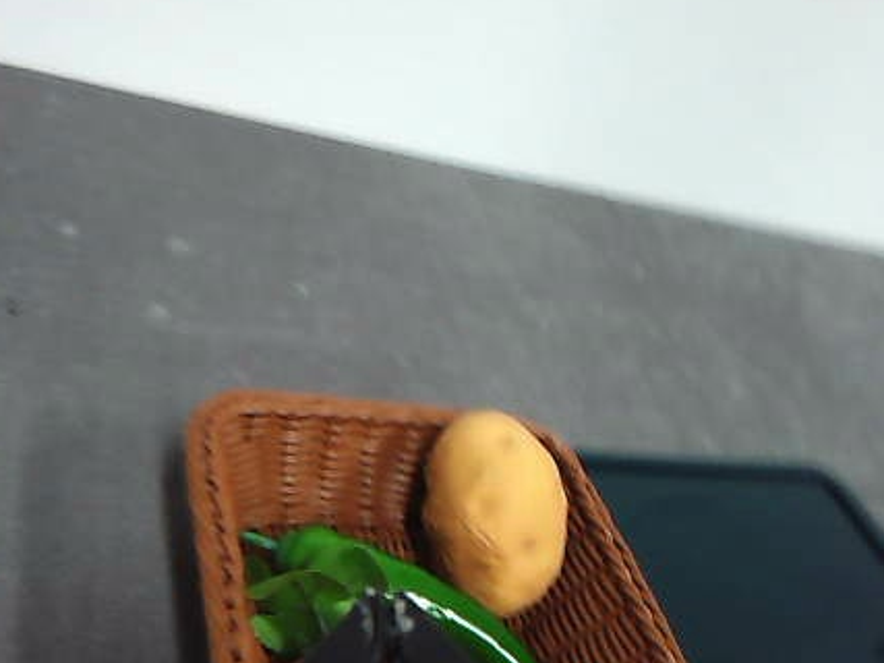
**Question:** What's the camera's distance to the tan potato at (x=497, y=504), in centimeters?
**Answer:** 40.5 cm

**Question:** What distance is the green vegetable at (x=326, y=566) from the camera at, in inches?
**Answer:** 14.4 in

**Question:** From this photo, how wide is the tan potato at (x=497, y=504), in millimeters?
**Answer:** 64 mm

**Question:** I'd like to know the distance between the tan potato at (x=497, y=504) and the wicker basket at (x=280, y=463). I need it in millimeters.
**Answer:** 100 mm

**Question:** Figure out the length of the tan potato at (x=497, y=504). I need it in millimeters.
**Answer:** 91 mm

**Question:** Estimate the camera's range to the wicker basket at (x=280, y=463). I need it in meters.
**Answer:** 0.426 m

